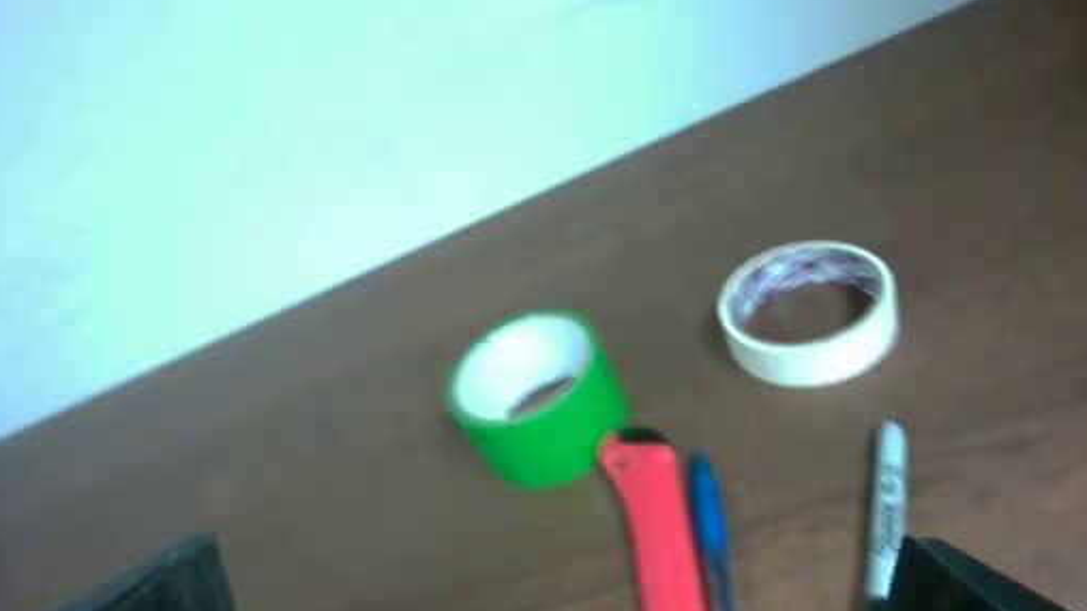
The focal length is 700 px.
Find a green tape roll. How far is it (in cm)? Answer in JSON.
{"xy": [552, 369], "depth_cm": 42.3}
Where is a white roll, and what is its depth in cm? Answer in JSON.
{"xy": [822, 361], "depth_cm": 34.9}
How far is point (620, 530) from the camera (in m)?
0.336
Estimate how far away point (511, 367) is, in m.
0.423
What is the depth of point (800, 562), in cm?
29.0
